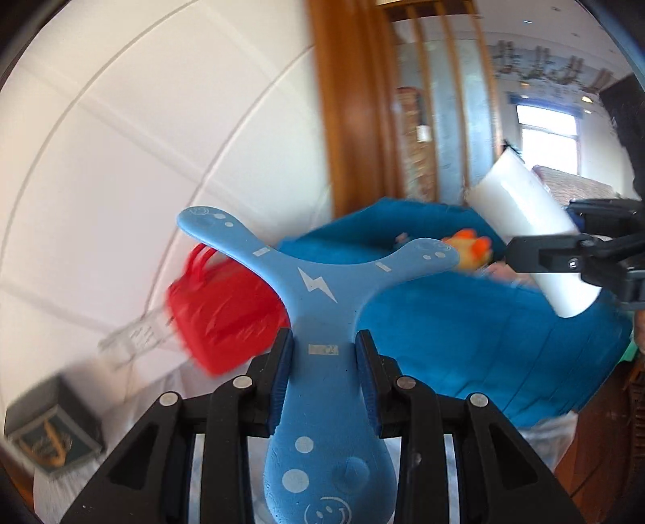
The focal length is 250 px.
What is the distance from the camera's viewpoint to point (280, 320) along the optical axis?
0.591 metres

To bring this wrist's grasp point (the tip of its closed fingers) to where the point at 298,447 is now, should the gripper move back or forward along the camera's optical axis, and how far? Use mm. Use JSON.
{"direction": "back", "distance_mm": 46}

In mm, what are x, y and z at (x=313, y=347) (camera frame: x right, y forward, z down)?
(-4, 119, 37)

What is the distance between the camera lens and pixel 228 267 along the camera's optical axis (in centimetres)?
52.6

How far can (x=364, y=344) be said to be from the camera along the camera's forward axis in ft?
0.367

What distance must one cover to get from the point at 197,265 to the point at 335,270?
0.408 metres

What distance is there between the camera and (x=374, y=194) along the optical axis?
90.8 centimetres

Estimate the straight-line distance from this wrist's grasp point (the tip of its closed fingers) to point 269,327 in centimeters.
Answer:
47.5

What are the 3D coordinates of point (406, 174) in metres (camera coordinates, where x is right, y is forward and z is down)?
(0.438, 1.138, -0.501)

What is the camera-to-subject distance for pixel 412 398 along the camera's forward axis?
0.234ft

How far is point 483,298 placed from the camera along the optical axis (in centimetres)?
23.0

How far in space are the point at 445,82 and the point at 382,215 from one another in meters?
1.246

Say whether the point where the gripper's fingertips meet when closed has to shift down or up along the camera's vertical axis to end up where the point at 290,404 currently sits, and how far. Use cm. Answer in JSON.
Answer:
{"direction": "down", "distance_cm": 2.3}

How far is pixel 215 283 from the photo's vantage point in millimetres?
478

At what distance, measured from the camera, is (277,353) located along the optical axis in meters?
0.102

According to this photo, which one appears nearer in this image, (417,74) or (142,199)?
(142,199)

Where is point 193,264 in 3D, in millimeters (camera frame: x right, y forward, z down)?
(-281, 495, -18)

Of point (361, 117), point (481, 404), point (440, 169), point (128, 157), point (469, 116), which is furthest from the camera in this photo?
point (440, 169)

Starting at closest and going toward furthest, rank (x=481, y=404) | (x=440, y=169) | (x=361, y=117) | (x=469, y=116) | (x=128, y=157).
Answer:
(x=481, y=404), (x=128, y=157), (x=361, y=117), (x=469, y=116), (x=440, y=169)

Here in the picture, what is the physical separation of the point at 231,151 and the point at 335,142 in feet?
1.132

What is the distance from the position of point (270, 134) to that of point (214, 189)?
0.252 m

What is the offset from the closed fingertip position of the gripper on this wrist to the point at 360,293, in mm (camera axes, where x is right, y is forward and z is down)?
(25, 22, -22)

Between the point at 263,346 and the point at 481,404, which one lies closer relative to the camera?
the point at 481,404

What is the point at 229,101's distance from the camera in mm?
521

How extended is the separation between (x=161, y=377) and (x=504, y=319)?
0.737 meters

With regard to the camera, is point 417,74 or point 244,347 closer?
point 244,347

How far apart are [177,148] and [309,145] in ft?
1.543
